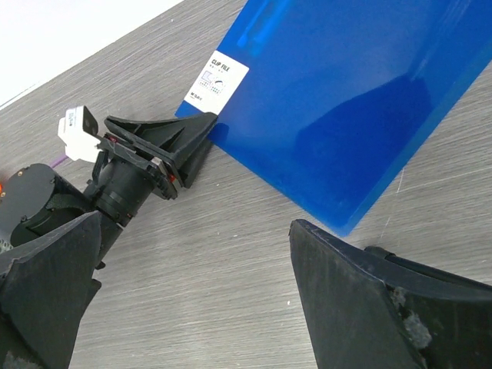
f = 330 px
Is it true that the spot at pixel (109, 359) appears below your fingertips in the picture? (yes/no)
Yes.
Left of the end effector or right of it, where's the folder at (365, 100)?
right
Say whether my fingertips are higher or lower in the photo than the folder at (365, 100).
Lower.
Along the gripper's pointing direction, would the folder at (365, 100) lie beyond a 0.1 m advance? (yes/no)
Yes.
